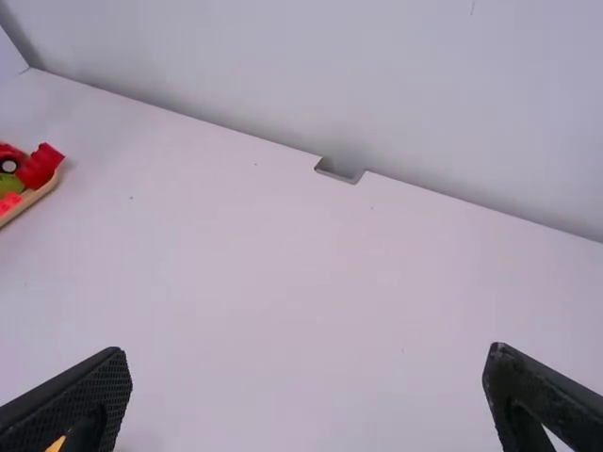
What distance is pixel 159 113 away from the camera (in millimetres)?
622

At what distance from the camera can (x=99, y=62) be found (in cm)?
67.1

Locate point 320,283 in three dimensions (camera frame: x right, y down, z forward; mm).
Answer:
(19, 56, 387)

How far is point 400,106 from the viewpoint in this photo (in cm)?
41.9

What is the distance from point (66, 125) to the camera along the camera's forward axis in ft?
2.043

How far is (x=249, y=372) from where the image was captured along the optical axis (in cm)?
33.5

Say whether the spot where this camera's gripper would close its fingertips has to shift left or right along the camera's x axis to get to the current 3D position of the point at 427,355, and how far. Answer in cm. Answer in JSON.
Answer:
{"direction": "right", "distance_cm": 11.1}

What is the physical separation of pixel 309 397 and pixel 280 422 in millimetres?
31

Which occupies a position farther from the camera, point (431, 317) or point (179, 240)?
point (179, 240)

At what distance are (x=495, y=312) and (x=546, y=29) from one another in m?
0.248

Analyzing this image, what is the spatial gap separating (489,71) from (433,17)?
0.072m

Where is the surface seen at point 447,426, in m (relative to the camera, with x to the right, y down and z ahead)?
(0.116, 0.157, 0.293)

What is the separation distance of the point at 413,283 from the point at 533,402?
1.017 ft

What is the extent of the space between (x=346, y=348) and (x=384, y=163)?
25.7 centimetres

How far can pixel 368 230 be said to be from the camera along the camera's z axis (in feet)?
1.399

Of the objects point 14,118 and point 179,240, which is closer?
point 179,240

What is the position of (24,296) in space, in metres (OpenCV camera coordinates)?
(-0.311, 0.074, 0.409)

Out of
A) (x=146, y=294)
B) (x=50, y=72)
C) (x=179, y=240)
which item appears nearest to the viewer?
(x=146, y=294)

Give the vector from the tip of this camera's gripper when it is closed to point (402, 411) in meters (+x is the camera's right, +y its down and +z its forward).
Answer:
(0.082, 0.115, 0.208)

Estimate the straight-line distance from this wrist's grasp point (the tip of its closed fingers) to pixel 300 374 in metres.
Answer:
0.253

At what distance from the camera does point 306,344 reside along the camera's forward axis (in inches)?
13.65

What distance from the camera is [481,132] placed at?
39.0 centimetres

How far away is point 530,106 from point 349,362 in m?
0.294

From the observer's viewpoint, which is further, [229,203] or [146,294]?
[229,203]

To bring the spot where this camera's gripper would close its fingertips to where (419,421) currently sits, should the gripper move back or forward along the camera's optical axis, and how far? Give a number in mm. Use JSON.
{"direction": "forward", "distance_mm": 202}

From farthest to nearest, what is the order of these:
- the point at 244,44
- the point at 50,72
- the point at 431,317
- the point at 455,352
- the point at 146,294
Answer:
1. the point at 50,72
2. the point at 244,44
3. the point at 146,294
4. the point at 431,317
5. the point at 455,352

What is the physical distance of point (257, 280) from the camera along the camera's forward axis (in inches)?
15.59
